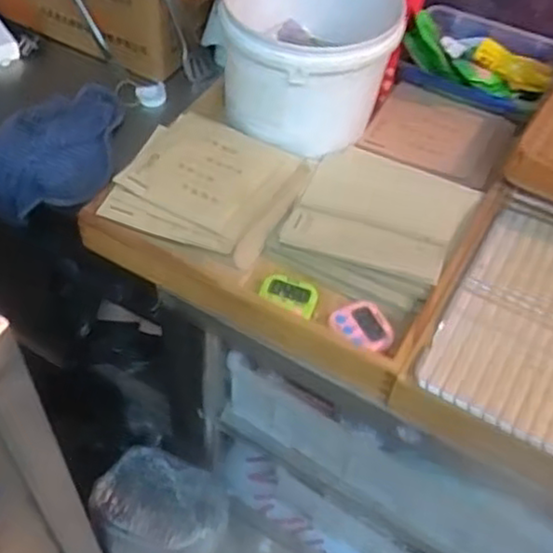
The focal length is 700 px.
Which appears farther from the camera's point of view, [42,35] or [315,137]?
[42,35]

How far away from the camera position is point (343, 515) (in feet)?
4.223

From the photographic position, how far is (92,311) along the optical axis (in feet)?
4.398

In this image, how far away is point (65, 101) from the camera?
101.9 cm

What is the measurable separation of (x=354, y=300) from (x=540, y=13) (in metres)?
0.625

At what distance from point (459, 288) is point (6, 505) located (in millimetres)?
566

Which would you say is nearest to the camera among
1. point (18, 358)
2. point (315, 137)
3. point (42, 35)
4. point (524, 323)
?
point (18, 358)

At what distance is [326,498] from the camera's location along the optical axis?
1.291 m

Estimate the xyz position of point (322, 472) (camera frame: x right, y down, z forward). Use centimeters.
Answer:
(6.9, 29.5, 105.3)

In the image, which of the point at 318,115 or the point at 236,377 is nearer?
the point at 318,115

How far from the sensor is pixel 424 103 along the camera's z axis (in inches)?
40.65

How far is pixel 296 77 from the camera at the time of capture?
82.7 cm

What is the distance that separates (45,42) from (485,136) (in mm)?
695

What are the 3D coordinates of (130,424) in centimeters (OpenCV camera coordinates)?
(-28.8, 29.2, 136.4)

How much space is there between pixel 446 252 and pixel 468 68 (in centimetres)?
29.8

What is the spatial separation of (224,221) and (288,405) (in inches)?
12.52

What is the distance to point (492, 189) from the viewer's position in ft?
2.961

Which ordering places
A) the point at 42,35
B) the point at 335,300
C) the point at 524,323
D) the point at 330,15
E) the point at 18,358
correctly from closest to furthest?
the point at 18,358 → the point at 524,323 → the point at 335,300 → the point at 330,15 → the point at 42,35

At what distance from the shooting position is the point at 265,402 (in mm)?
1026

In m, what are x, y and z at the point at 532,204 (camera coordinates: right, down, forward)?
(0.300, -0.084, 0.862)

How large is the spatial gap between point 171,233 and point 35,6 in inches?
21.58

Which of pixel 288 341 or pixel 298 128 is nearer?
pixel 288 341

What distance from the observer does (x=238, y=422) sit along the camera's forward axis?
3.545 feet
